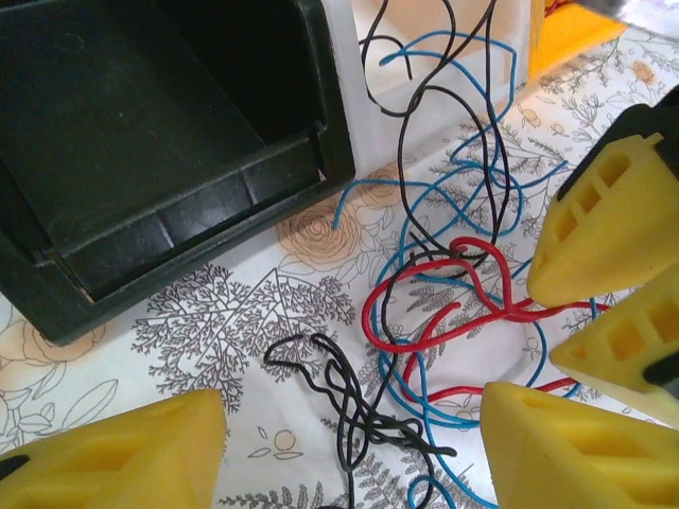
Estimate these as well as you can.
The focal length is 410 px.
### Which of these is closer to the viewer: the spot at x=444, y=316 or the spot at x=266, y=155?
[a] the spot at x=266, y=155 [b] the spot at x=444, y=316
[a]

### Is the distance from the camera to the spot at x=410, y=46 smaller than the distance from the camera to the spot at x=279, y=350?
[a] No [b] Yes
[a]

### How far into the scene is the spot at x=627, y=46, counting from the camera?
[a] 316 millimetres [b] 3166 millimetres [c] 681 millimetres [d] 1468 millimetres
[a]

### Please tell me the depth of the spot at x=155, y=368 as seen from the camera.
[a] 150 millimetres [b] 236 millimetres
[a]

### From the viewpoint of this shot, is the spot at x=194, y=348 under 97 millimetres away?
[a] Yes [b] No
[b]

